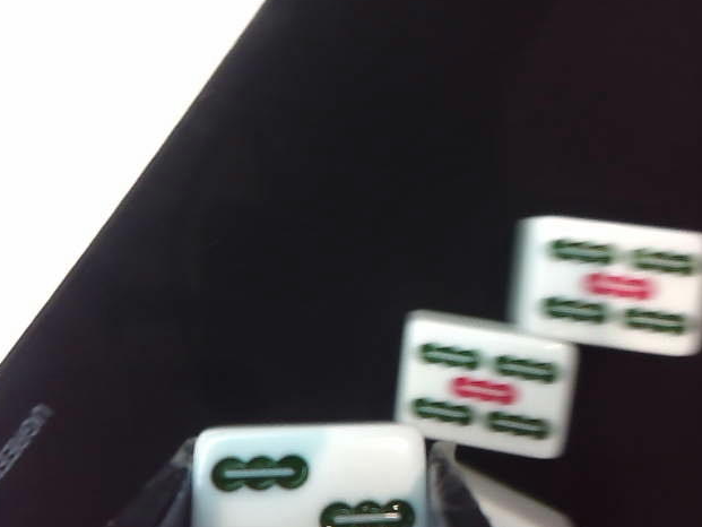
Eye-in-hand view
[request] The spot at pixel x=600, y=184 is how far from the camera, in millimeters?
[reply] 154
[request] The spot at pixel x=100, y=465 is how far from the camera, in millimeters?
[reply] 181
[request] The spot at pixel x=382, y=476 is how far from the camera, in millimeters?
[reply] 93
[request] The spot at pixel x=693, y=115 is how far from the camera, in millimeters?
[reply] 149
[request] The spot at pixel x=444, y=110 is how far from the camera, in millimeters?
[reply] 158
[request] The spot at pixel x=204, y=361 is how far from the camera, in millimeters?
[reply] 174
